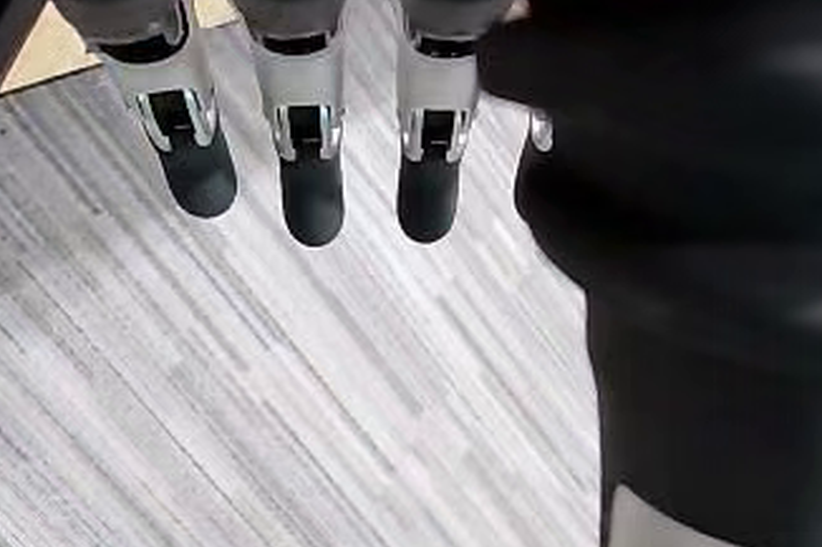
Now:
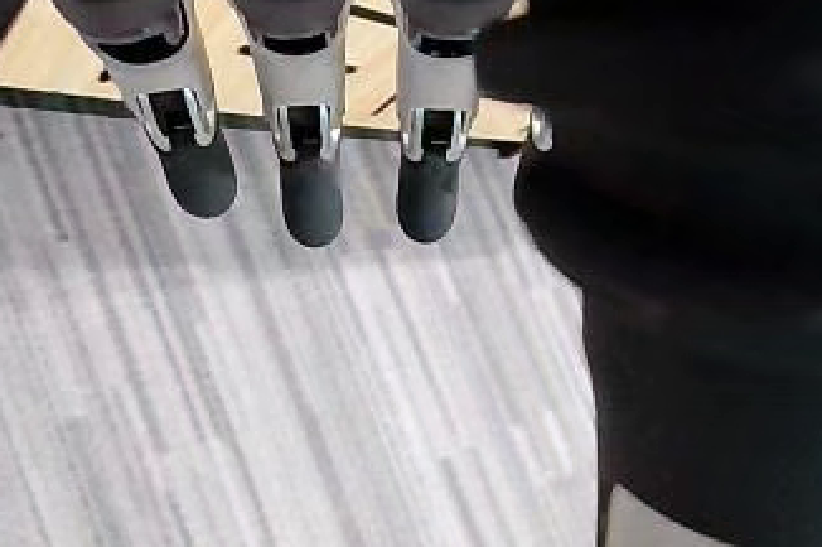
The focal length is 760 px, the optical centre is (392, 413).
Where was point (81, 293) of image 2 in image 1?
[134, 257]
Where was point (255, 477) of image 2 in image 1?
[320, 366]
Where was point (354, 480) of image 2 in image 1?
[388, 341]
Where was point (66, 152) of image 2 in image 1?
[59, 125]
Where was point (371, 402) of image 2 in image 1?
[377, 269]
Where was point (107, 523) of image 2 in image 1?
[237, 442]
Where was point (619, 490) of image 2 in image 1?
on the gripper
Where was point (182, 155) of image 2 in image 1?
on the gripper
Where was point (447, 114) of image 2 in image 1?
on the gripper
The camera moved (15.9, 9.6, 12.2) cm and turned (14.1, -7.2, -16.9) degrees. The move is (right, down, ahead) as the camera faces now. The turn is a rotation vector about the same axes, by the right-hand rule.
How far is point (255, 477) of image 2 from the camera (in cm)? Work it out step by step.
In image 1: (320, 366)
Lens distortion: small
With the camera's turn undone = (320, 366) rotated by (-14.1, 7.2, 16.9) degrees = (404, 547)
Disparity in x = 404 - 255 = 149 px
Pixels from centre = 404 - 392 = 12 px
Depth = (focal length * move right - pixels from centre * move ahead) / disparity = (760 * 15.9 - 12 * 12.2) / 149 = (12084 - 146.4) / 149 = 11937.6 / 149 = 80.1 cm
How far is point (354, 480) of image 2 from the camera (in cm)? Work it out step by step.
In image 1: (388, 341)
Lens distortion: small
With the camera's turn undone = (388, 341) rotated by (-14.1, 7.2, 16.9) degrees = (477, 543)
Disparity in x = 477 - 354 = 123 px
Pixels from centre = 477 - 392 = 85 px
Depth = (focal length * move right - pixels from centre * move ahead) / disparity = (760 * 15.9 - 85 * 12.2) / 123 = (12084 - 1037) / 123 = 11047 / 123 = 89.8 cm
